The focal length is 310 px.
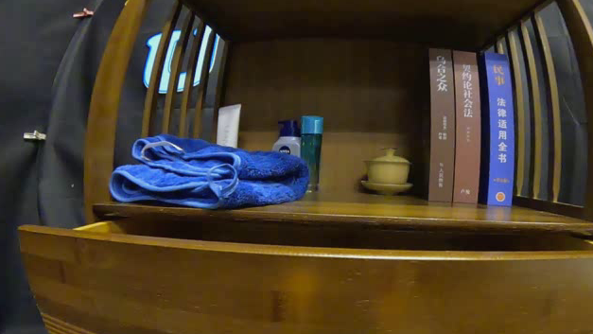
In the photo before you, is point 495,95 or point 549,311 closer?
point 549,311

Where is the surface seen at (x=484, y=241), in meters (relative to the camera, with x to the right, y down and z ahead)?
(0.160, 0.068, 0.222)

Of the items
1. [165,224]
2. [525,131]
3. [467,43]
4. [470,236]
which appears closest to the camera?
[470,236]

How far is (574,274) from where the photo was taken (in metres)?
0.113

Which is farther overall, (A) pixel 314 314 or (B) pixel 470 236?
(B) pixel 470 236

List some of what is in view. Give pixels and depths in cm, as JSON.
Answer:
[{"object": "white card", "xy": [229, 127], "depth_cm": 53.3}, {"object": "small lidded cup", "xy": [387, 170], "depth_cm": 47.2}, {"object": "countertop", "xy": [395, 214], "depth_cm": 23.9}, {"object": "folded blue towel", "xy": [210, 172], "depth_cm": 27.3}, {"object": "wooden drawer", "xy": [340, 300], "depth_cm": 13.5}, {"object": "small white bottle", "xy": [287, 137], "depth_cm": 53.8}]

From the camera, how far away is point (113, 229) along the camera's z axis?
0.268 meters

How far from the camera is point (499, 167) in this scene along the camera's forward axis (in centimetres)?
36.2

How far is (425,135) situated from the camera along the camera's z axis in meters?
0.449

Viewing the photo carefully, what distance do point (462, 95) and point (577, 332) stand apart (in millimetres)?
379

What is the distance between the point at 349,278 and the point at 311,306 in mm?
25

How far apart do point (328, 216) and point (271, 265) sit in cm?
9.6

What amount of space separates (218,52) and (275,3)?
17.8cm

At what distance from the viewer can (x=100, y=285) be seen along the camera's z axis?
161mm

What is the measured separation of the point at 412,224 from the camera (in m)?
0.216

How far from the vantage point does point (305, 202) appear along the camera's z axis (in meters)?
0.341

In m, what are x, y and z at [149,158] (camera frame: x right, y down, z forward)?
(-0.166, -0.019, 0.325)

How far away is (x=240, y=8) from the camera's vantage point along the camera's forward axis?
47.7 cm
